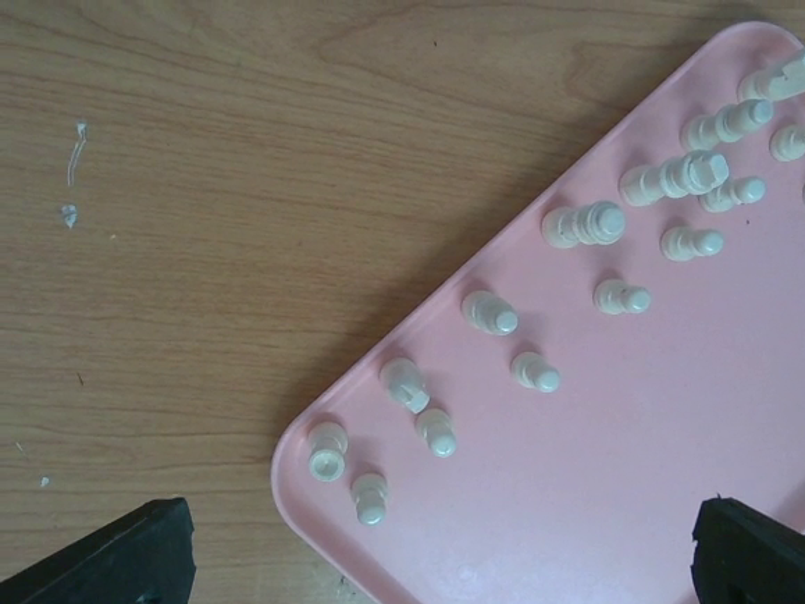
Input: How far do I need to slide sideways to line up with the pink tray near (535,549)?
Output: right: 1.8 inches
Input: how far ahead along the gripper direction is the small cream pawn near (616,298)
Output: 5.9 inches
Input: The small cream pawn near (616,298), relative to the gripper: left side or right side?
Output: right
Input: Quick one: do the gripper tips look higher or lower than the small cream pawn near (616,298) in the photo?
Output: lower
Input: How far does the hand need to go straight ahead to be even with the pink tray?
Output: 4.8 inches
